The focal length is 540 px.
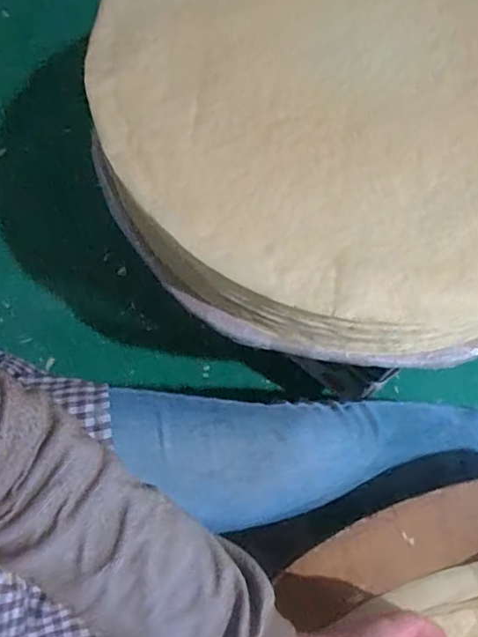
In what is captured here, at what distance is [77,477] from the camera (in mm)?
297

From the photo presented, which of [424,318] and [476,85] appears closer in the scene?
[424,318]

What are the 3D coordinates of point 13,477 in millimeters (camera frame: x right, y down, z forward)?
(-124, 88, 284)

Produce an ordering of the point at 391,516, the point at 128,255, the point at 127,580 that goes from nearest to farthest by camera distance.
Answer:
the point at 127,580 < the point at 391,516 < the point at 128,255

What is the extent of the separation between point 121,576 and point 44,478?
0.070 m

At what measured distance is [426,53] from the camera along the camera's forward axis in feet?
1.835

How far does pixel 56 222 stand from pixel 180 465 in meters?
0.631

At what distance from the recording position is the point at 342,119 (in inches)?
20.65

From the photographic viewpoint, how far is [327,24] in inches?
22.15

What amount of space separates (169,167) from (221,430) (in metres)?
0.235

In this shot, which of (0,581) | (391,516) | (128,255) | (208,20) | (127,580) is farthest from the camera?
(128,255)

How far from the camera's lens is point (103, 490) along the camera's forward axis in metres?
0.300

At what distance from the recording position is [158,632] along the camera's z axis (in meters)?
0.288

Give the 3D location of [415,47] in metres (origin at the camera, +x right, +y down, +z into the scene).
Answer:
(0.166, -0.252, 0.562)

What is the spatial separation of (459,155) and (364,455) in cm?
28.2

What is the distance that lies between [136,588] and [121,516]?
40 mm

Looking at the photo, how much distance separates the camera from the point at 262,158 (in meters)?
0.510

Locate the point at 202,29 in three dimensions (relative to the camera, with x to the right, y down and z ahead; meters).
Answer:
(-0.036, -0.262, 0.539)

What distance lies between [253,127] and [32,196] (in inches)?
20.89

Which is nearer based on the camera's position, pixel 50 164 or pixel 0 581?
pixel 0 581

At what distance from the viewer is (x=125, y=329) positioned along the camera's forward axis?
85.7 cm

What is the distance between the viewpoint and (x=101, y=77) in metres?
0.526

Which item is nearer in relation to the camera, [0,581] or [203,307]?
[0,581]
